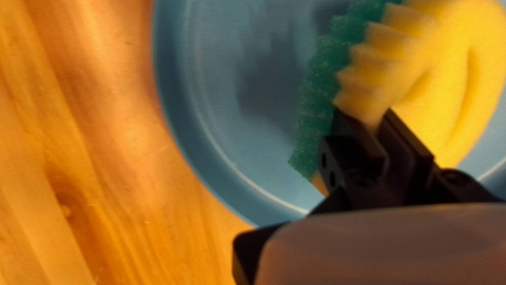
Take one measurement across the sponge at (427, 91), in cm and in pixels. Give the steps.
Physical span ~ 9.0 cm
Edges: (308, 70), (496, 104)
Apparent span = sqrt((496 - 308)**2 + (104 - 70)**2) = 191 px
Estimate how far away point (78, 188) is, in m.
0.249
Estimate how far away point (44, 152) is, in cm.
24.0
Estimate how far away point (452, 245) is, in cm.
7.0
